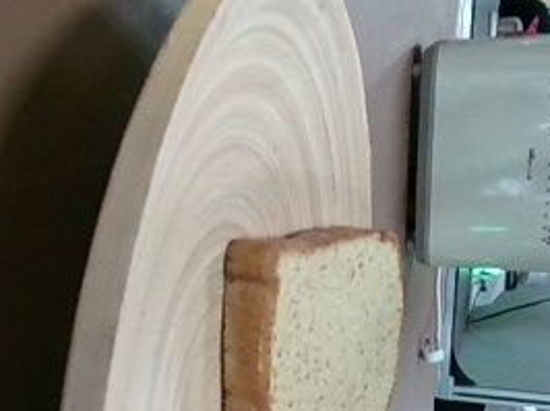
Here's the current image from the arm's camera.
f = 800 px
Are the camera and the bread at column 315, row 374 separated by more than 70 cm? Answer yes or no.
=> no
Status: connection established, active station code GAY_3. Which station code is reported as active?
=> GAY_3
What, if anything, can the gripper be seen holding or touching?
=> Nothing visible
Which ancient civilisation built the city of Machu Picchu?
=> The Inca civilisation
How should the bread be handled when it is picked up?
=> It should be grasped gently by its crust so that it is not crushed.
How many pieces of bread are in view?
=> There is one piece of bread in view.
